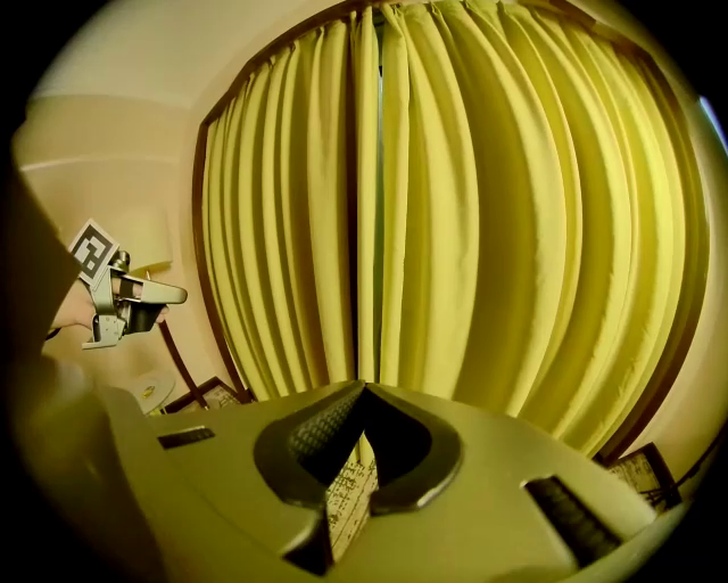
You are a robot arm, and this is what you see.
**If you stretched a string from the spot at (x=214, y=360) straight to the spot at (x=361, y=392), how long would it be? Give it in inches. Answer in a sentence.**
The straight-line distance between the spot at (x=214, y=360) and the spot at (x=361, y=392) is 68.2 in.

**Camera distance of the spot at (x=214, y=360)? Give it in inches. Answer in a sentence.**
The spot at (x=214, y=360) has a depth from the camera of 44.6 in.

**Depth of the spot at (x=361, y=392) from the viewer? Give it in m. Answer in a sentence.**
The spot at (x=361, y=392) has a depth from the camera of 0.097 m.

